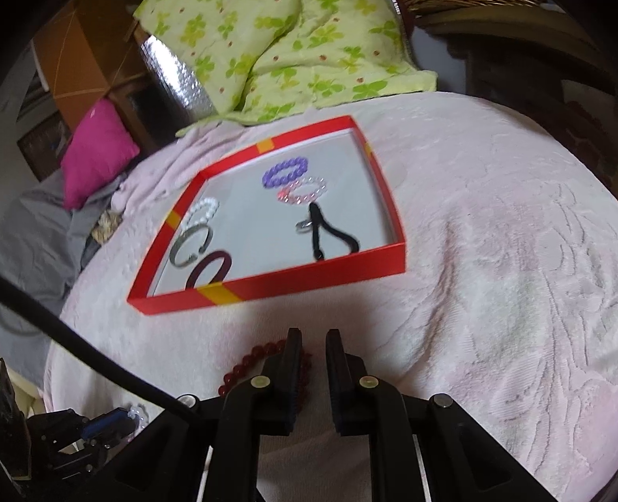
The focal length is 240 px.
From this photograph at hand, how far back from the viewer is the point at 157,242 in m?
0.26

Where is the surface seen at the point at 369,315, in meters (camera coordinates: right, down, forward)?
(0.038, 0.039, 0.143)

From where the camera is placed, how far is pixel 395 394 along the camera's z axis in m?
0.07

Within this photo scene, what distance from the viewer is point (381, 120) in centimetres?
35.7

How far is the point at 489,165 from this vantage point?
0.677ft

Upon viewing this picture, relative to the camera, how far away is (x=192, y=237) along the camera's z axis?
270mm

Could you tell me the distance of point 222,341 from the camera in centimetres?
16.5

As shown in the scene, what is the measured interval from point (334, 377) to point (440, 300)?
91mm

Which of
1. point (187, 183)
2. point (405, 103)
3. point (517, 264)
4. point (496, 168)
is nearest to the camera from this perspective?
point (517, 264)

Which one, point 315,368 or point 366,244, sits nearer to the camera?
point 315,368

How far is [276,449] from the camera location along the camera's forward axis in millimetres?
101

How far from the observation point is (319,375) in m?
0.13

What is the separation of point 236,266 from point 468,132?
1.159 feet

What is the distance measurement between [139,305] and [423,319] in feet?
0.82

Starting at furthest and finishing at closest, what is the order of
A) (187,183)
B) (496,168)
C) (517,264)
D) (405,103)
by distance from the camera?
(187,183)
(405,103)
(496,168)
(517,264)

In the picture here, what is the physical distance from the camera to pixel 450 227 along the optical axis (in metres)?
0.17

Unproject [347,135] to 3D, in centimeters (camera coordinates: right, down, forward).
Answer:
(5.3, -16.6, 31.6)

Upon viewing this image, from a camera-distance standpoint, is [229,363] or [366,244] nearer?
[229,363]

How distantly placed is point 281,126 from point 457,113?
0.37m

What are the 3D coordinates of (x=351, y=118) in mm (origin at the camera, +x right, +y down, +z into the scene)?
(59, -188, 304)

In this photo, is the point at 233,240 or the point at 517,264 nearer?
the point at 517,264

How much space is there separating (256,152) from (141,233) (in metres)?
0.26

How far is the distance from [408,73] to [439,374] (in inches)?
26.41
